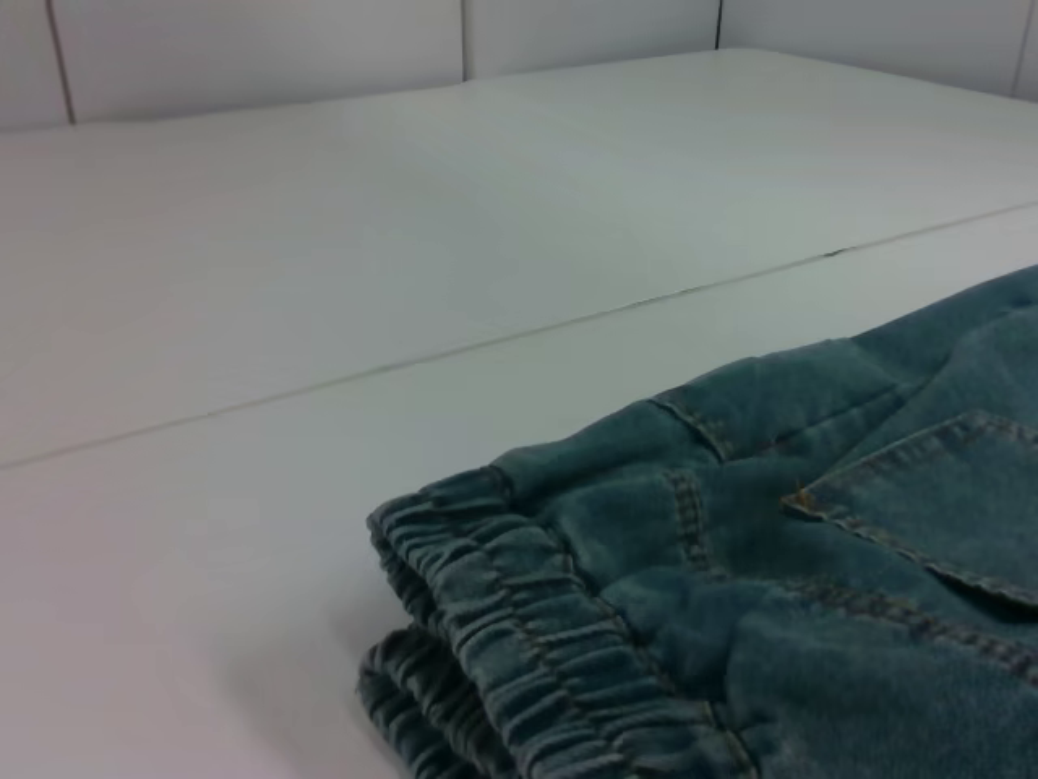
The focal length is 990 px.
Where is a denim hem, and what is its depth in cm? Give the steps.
Position in the image: (578, 705)
Endpoints: (451, 749), (607, 605)
Span in the image = √((607 − 451)² + (749 − 605)²) = 212 px
Physical span ≈ 5.4 cm
Distance = focal length × physical span / span in the image = 990 × 5.4 / 212 = 25.2 cm
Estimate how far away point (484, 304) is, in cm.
52.8
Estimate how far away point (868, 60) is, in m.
1.133
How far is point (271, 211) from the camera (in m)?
0.670
